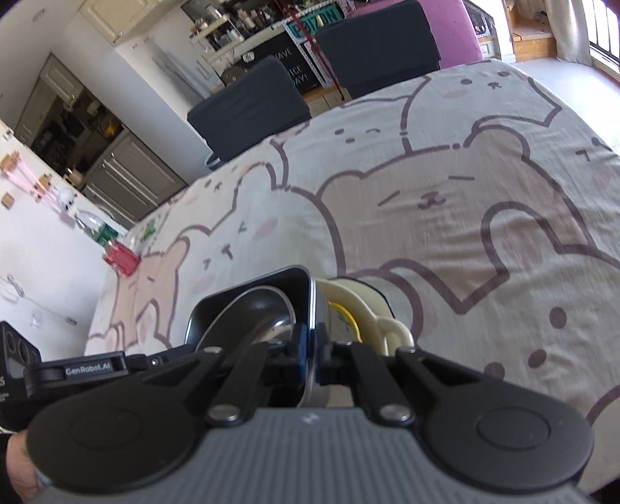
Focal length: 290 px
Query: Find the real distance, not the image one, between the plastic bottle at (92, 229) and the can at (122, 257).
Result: 136 millimetres
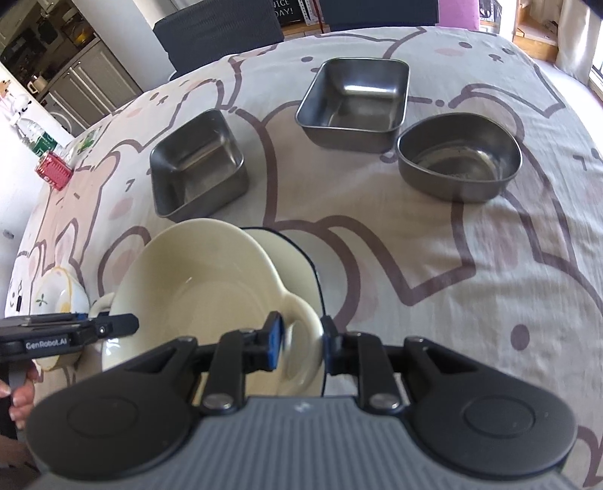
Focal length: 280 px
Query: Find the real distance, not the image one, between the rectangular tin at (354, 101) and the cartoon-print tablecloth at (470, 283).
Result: 243 millimetres
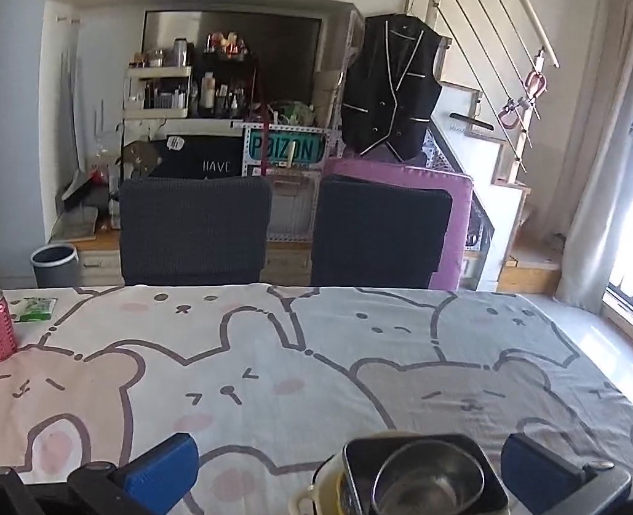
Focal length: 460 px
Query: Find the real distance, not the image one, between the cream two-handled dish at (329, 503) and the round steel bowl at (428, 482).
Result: 90 millimetres
